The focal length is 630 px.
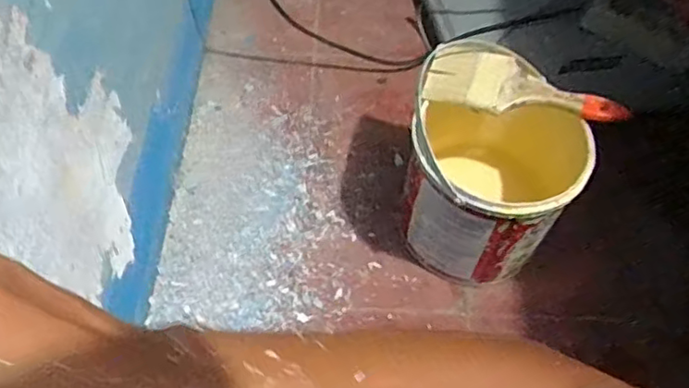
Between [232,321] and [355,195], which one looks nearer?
[232,321]

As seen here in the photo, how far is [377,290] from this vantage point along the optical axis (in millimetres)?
747

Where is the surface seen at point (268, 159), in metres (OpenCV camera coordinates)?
(-0.102, -0.047, 0.839)

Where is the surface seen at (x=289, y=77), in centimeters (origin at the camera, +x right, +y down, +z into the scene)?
(-8.0, -17.2, 91.9)

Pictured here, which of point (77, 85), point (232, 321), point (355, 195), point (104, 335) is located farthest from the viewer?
point (355, 195)

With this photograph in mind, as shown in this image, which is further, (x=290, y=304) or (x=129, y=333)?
(x=290, y=304)

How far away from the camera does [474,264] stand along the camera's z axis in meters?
0.701

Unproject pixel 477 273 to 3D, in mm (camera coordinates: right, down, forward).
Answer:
(154, 93, 725)

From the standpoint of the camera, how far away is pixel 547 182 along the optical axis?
2.533ft

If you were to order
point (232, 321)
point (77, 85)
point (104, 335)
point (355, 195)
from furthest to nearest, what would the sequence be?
point (355, 195) → point (232, 321) → point (77, 85) → point (104, 335)

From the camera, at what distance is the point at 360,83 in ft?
2.978

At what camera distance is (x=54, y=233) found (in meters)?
0.485

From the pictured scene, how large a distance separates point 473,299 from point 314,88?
378 millimetres

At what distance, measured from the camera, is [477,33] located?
1.006 metres

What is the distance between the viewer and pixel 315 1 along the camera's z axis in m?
1.003

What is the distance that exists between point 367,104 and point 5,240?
557 millimetres

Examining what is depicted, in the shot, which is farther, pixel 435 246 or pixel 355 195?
pixel 355 195

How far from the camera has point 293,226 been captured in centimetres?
79.0

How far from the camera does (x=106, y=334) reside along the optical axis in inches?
8.63

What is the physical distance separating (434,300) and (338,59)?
37.9cm

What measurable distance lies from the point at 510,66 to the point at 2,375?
0.592 meters

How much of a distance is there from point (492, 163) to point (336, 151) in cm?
20.7

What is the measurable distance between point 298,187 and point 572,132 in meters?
0.343
